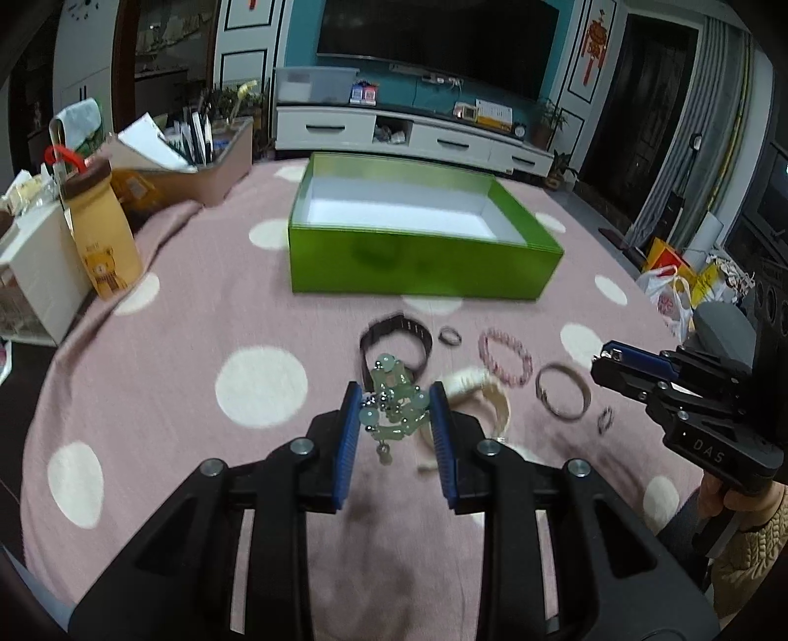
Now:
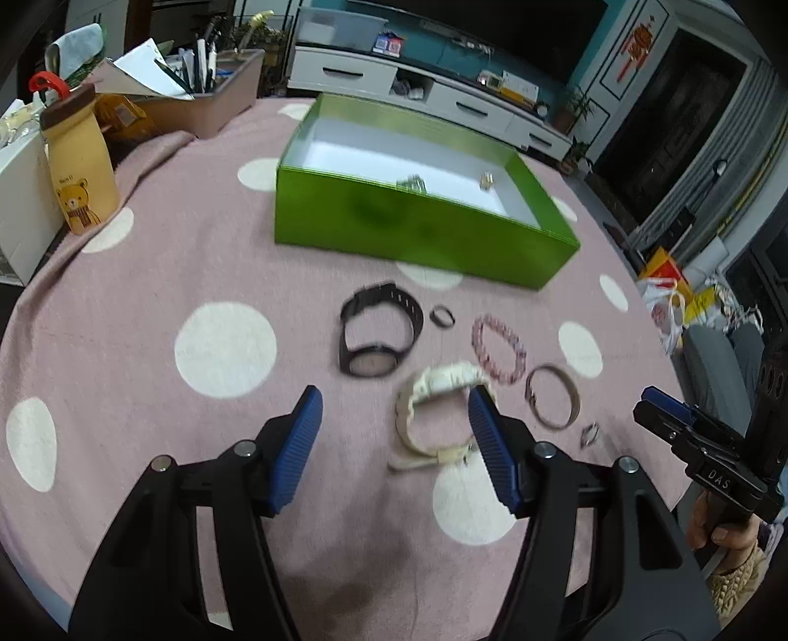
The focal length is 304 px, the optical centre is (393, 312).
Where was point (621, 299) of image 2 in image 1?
[619, 294]
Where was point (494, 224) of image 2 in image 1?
[484, 248]
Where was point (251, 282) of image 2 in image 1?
[277, 328]
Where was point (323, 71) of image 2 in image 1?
[307, 129]
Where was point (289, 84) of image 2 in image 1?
[277, 145]
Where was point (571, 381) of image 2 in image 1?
[579, 375]
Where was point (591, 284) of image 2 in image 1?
[586, 286]
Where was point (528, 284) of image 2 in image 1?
[524, 296]
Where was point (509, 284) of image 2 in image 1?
[507, 300]
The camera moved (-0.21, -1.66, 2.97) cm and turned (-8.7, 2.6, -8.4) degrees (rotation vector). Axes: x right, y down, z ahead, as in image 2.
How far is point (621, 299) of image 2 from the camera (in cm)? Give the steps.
In image 1: (619, 294)
Lens distortion: too large to triangulate
Estimated depth: about 38.4 cm
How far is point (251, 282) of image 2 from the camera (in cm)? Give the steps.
In image 1: (277, 328)
Lens distortion: too large to triangulate
Estimated depth: about 20.8 cm
